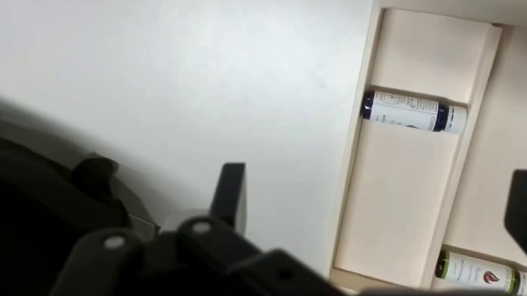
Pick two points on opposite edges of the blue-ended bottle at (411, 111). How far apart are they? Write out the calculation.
Real span ~ 8.1 cm
Endpoints: (362, 103), (465, 121)
Span in the image = sqrt((465 - 362)**2 + (121 - 103)**2) = 105 px
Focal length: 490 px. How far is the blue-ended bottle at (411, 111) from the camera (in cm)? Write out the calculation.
Depth = focal length * real span / span in the image = 490 * 8.1 / 105 = 37.8 cm
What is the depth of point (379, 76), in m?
0.40
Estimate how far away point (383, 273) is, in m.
0.45
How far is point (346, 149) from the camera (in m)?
0.41
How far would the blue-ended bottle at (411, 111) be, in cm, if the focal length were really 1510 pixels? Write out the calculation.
Depth = focal length * real span / span in the image = 1510 * 8.1 / 105 = 116.5 cm
